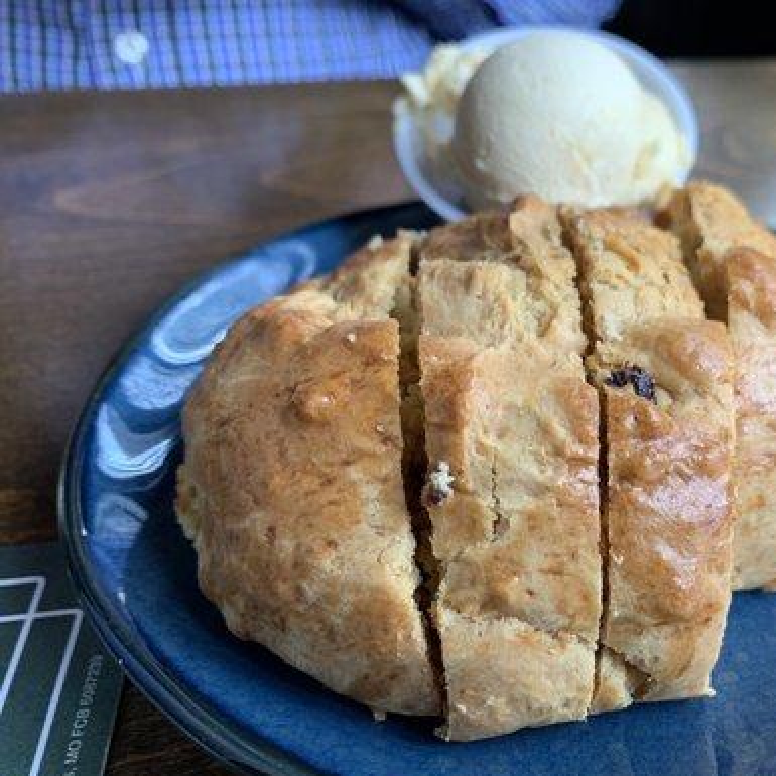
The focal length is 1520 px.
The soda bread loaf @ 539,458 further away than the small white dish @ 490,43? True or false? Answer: false
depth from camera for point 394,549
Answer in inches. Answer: Roughly 9.8in.
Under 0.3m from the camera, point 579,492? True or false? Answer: true
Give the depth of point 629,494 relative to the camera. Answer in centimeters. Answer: About 24.9cm.
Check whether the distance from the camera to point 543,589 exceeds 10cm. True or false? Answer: true
